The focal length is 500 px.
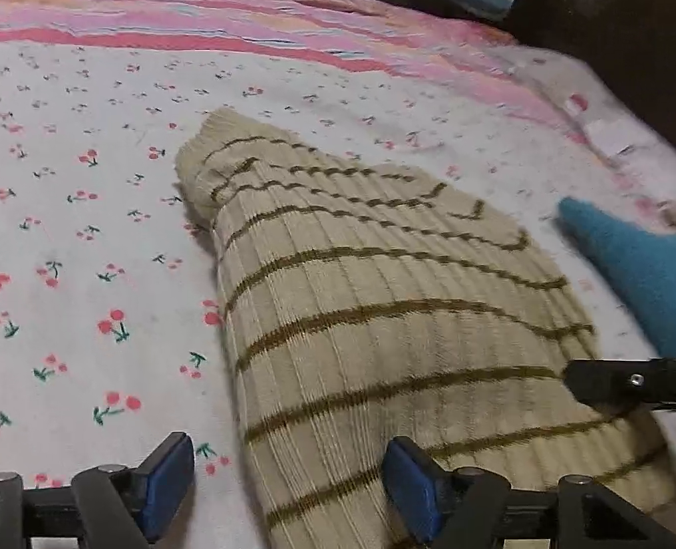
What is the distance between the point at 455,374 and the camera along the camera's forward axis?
17.1cm

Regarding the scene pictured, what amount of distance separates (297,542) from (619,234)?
1.320 feet

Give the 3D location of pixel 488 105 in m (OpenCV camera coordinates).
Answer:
(0.237, -0.267, 0.726)

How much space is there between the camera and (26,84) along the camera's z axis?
336mm

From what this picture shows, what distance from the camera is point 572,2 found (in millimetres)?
1228

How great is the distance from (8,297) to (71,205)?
0.08m

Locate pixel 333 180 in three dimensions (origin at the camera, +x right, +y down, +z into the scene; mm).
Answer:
(-2, -45, 235)

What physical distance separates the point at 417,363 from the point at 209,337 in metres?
0.10

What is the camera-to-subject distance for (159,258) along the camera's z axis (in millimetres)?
242

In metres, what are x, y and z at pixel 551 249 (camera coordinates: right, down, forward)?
(0.194, -0.026, 0.421)

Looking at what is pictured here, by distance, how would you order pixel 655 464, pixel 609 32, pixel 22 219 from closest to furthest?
pixel 655 464 → pixel 22 219 → pixel 609 32

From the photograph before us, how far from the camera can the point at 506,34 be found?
4.374ft

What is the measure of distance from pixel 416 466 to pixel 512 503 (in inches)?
1.32

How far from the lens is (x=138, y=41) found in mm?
473

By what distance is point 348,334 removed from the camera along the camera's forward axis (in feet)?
0.54

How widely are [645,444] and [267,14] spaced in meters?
0.73

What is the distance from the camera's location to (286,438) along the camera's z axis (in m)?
0.15

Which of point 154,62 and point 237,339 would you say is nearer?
point 237,339

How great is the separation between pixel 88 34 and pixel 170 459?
52.4 centimetres

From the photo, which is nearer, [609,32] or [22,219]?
[22,219]

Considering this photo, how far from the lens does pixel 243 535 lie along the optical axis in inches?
6.00

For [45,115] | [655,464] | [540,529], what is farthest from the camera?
[45,115]

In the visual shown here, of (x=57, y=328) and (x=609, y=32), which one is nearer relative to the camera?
(x=57, y=328)
